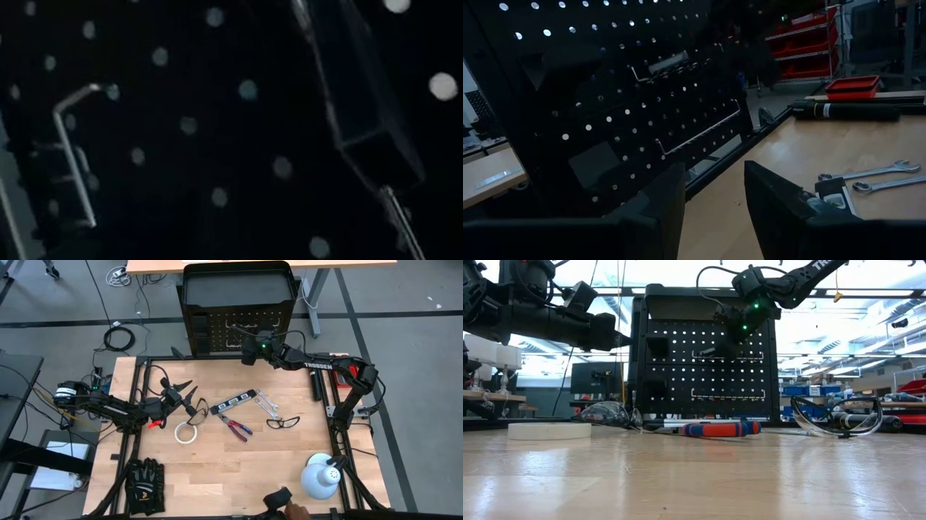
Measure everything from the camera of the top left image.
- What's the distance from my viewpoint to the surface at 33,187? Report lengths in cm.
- Depth: 27.0 centimeters.
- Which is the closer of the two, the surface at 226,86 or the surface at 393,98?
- I'd say the surface at 393,98.
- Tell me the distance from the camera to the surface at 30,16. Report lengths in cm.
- 26.1 centimeters.
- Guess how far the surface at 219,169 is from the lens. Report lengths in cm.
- The depth is 20.5 centimeters.
